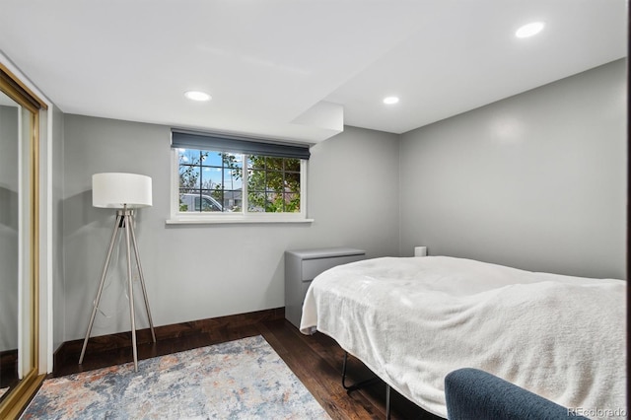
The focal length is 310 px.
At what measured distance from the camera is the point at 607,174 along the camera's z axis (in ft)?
7.75

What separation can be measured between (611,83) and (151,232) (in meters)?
4.03

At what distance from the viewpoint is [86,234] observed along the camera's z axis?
2.78m

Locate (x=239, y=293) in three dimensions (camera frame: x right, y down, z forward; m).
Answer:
(-0.83, 0.91, 3.40)

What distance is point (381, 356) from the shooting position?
5.44 ft

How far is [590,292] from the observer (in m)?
1.19

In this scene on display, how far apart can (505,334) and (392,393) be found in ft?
3.85

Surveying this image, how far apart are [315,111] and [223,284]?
2027 mm

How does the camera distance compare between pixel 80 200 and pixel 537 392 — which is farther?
pixel 80 200

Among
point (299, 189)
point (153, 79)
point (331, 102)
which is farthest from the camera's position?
point (299, 189)

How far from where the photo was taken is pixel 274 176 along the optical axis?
3.72 meters

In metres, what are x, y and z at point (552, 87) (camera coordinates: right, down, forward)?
(2.04, -1.06, 2.68)

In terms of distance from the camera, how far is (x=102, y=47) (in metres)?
1.65

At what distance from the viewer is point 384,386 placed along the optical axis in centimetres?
221

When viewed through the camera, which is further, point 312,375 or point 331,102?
point 331,102

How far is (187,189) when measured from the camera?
327 cm

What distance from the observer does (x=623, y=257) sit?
93.4 inches

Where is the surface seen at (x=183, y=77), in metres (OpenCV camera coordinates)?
(-0.85, -0.85, 2.01)

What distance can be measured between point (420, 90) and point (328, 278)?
1903mm

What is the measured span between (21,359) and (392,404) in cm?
252

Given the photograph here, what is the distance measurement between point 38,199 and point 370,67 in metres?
2.66

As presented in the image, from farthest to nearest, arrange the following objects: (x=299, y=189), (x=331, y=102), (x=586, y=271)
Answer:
(x=299, y=189) > (x=331, y=102) > (x=586, y=271)

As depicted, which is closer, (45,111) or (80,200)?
(45,111)
